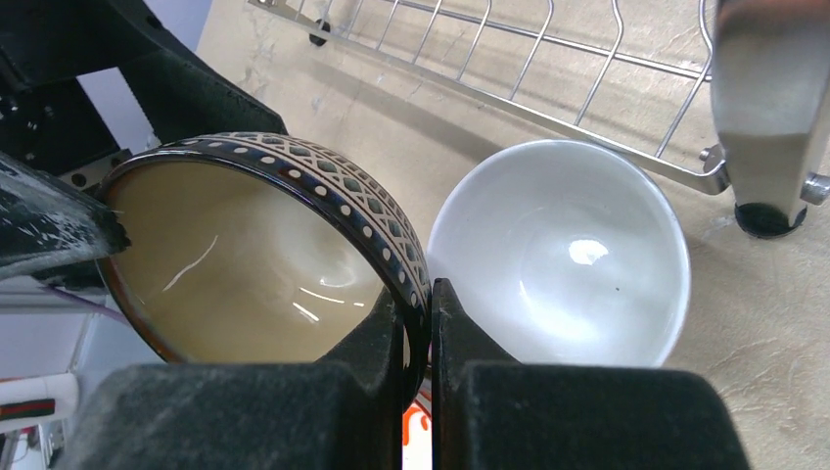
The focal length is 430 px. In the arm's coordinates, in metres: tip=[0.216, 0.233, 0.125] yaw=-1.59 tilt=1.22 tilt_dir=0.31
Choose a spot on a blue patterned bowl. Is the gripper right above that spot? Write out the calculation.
Blue patterned bowl: pixel (318, 180)
Spot straight below the gripper: (554, 299)
Gap right in the image ≈ 0.017 m, ignoring height (the point only appears left of the landing spot because of the viewpoint)
Gap up in the image ≈ 0.020 m
Image right, in the arm's axes = (cos(yaw), sin(yaw)) = (cos(-1.59), sin(-1.59)) = (-0.019, -1.000)
Image up, in the arm's axes = (-sin(yaw), cos(yaw)) = (1.000, -0.019)
Move = gap right × image right + gap up × image up = 0.017 × (-0.019, -1.000) + 0.020 × (1.000, -0.019) = (0.020, -0.017) m
Target = tip + move = (0.216, 0.233) + (0.020, -0.017) = (0.236, 0.216) m
Distance to move = √(0.020² + (-0.017)²) = 0.026 m
Lined up (within 0.02 m)? 0.026 ≥ 0.02, so no
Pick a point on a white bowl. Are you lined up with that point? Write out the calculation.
White bowl: pixel (557, 247)
Spot straight below the gripper: (554, 299)
Gap right in the image ≈ 0.004 m
Gap up in the image ≈ 0.028 m
Image right, in the arm's axes = (cos(yaw), sin(yaw)) = (cos(-1.59), sin(-1.59)) = (-0.019, -1.000)
Image up, in the arm's axes = (-sin(yaw), cos(yaw)) = (1.000, -0.019)
Move = gap right × image right + gap up × image up = 0.004 × (-0.019, -1.000) + 0.028 × (1.000, -0.019) = (0.028, -0.005) m
Target = tip + move = (0.216, 0.233) + (0.028, -0.005) = (0.244, 0.228) m
Distance to move = √(0.028² + (-0.005)²) = 0.028 m
Lined up (within 0.02 m)? 0.028 ≥ 0.02, so no
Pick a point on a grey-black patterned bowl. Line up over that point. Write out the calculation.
Grey-black patterned bowl: pixel (284, 161)
Spot straight below the gripper: (554, 299)
Gap right in the image ≈ 0.011 m, ignoring height (the point only appears left of the landing spot because of the viewpoint)
Gap up in the image ≈ 0.025 m
Image right, in the arm's axes = (cos(yaw), sin(yaw)) = (cos(-1.59), sin(-1.59)) = (-0.019, -1.000)
Image up, in the arm's axes = (-sin(yaw), cos(yaw)) = (1.000, -0.019)
Move = gap right × image right + gap up × image up = 0.011 × (-0.019, -1.000) + 0.025 × (1.000, -0.019) = (0.025, -0.011) m
Target = tip + move = (0.216, 0.233) + (0.025, -0.011) = (0.241, 0.222) m
Distance to move = √(0.025² + (-0.011)²) = 0.027 m
Already lined up (within 0.02 m)? 0.027 ≥ 0.02, so no
